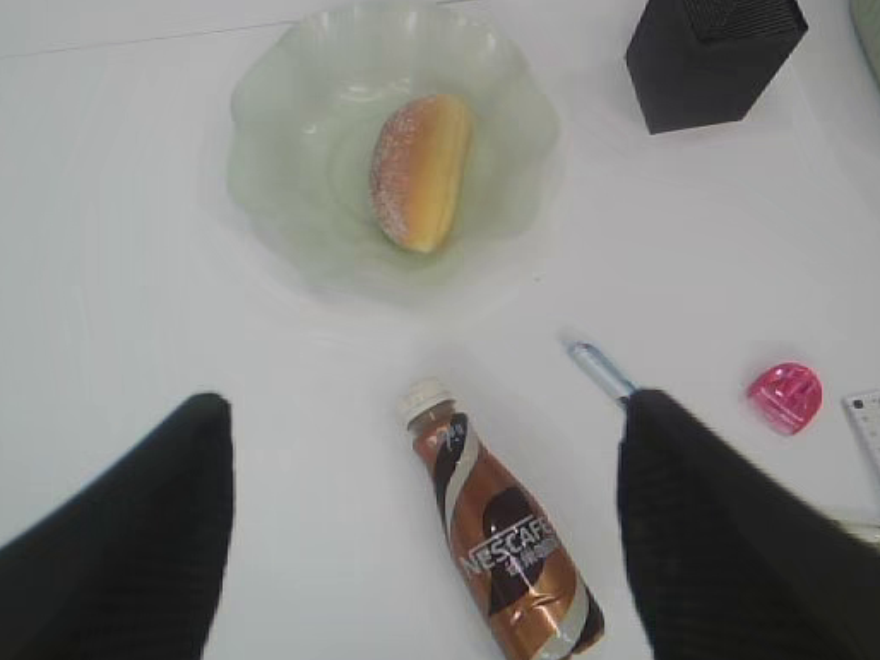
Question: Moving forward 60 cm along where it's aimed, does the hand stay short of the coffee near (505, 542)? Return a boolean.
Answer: False

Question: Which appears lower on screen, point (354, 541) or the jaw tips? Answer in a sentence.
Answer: Point (354, 541) is lower in the picture.

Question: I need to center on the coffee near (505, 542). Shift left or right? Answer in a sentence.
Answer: In the photo, the coffee near (505, 542) is found to the right of the gripper.

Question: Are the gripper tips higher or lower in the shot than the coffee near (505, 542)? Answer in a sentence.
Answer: In the shot, the gripper tips appear higher than the coffee near (505, 542).

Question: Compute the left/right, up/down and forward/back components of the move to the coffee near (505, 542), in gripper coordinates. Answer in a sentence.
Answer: Measured from the fingertips in the gripper's frame, the coffee near (505, 542) lies 4.6 cm right, 24.6 cm down and 26.2 cm forward.

